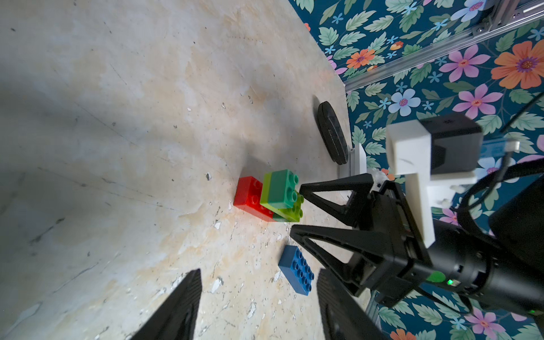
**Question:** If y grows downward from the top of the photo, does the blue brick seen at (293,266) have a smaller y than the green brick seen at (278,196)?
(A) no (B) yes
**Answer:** A

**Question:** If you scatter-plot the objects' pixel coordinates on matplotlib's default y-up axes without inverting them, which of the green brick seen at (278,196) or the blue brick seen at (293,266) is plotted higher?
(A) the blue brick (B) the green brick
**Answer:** A

